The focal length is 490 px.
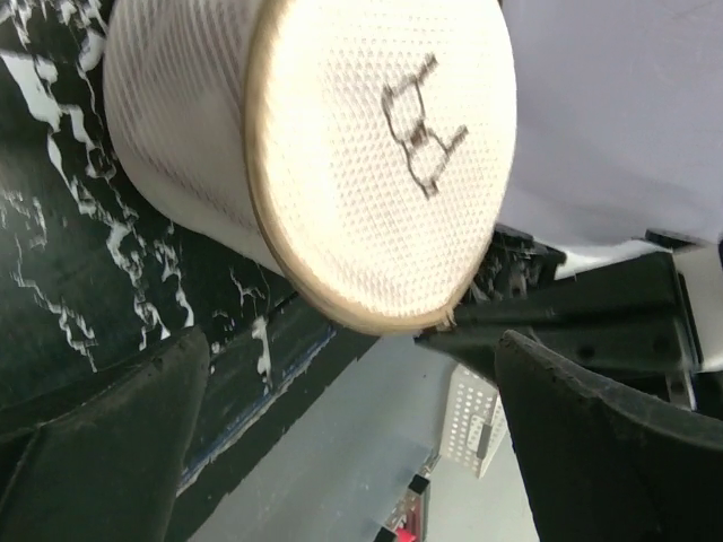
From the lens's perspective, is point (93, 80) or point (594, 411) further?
point (93, 80)

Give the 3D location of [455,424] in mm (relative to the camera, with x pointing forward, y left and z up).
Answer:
(814, -158, -256)

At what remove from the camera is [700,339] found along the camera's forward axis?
23.3 cm

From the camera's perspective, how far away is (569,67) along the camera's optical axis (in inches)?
23.97

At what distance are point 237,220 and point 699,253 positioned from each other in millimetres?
222

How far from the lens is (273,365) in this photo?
0.380 metres

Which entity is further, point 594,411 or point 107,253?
point 107,253

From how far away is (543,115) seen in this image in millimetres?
660

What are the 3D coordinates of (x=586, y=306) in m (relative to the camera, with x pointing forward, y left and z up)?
(0.240, -0.111, -0.017)

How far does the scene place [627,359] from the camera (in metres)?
0.228

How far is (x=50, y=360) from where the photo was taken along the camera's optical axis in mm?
227

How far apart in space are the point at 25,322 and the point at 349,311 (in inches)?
5.72

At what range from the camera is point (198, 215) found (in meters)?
0.221

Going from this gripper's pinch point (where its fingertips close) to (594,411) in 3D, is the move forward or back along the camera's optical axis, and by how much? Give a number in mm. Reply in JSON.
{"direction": "back", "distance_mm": 63}

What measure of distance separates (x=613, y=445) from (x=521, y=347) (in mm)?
47

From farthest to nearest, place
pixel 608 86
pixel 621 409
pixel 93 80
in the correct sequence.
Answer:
pixel 608 86, pixel 93 80, pixel 621 409

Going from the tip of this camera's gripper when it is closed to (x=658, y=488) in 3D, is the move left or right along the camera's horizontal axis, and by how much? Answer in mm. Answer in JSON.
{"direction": "right", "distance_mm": 46}

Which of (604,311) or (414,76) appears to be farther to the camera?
(604,311)

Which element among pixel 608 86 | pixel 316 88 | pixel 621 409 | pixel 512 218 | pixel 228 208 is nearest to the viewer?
pixel 621 409

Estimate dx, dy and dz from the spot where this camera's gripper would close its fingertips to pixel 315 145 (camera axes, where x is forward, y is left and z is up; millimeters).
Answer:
(18, 12, 62)

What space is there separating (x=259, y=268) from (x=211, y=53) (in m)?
0.191

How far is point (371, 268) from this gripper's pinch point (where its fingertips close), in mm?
56

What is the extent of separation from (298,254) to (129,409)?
0.087 metres

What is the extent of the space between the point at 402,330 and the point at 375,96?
0.327 ft

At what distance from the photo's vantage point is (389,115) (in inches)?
7.46

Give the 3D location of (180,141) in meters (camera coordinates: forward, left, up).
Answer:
(0.184, 0.069, 0.049)

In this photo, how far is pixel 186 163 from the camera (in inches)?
7.40
